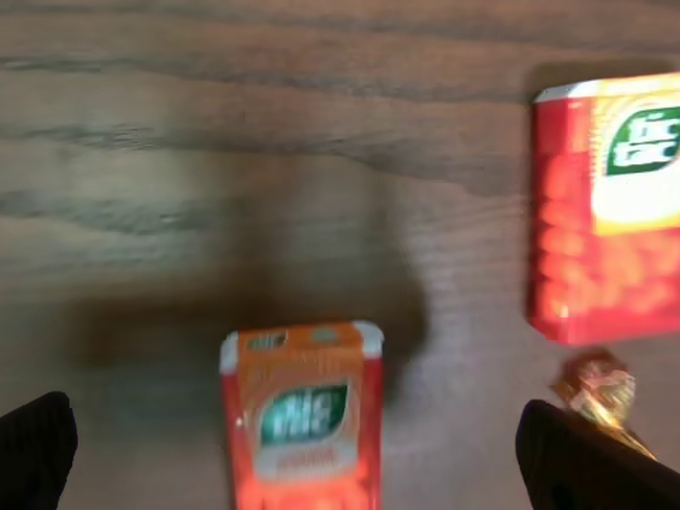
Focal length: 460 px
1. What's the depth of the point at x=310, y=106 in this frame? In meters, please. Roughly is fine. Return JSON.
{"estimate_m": 0.11}
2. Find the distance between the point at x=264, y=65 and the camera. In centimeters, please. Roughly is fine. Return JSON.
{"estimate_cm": 10}
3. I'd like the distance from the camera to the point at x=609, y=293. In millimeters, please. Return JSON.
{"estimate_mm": 121}
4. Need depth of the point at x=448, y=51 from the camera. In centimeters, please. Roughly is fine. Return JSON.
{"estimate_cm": 11}
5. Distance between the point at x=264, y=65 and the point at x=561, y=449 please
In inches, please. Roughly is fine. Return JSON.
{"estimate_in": 4}
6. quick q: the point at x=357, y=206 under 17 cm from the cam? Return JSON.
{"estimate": true}
